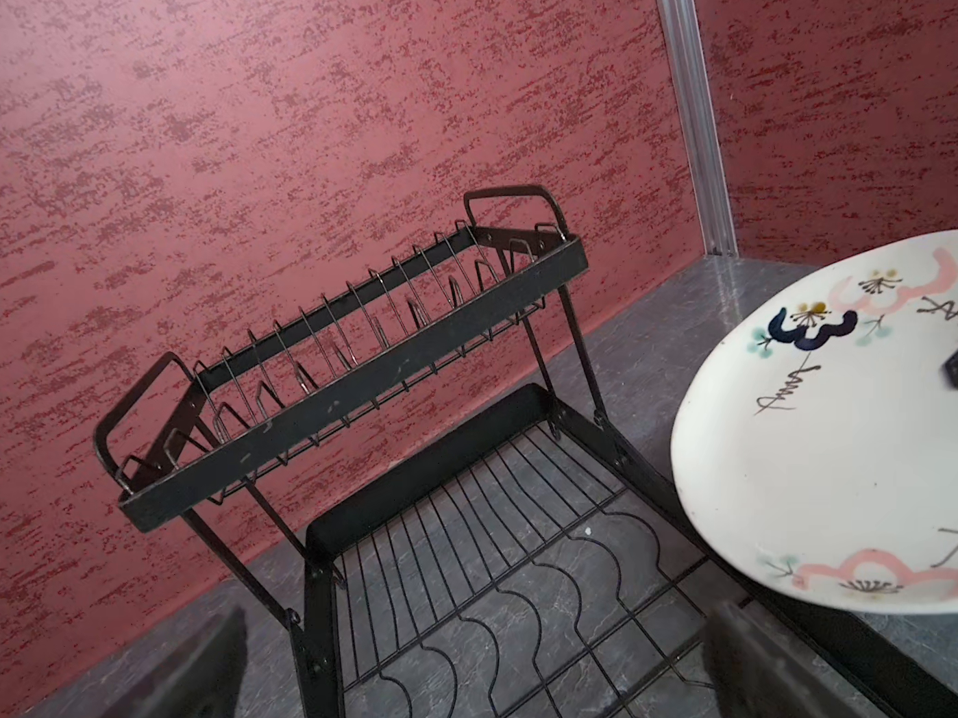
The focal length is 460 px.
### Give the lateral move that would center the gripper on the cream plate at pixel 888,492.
Right: 7.3in.

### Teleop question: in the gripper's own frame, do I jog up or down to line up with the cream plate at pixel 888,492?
Down.

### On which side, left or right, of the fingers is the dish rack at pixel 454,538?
Left.

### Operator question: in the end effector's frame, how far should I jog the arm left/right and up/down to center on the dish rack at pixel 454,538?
Left: 0.6in, down: 9.7in.

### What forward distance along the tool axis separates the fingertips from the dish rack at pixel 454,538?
10.5in.

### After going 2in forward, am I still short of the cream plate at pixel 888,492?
Yes.

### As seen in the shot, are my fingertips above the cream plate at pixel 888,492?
No.

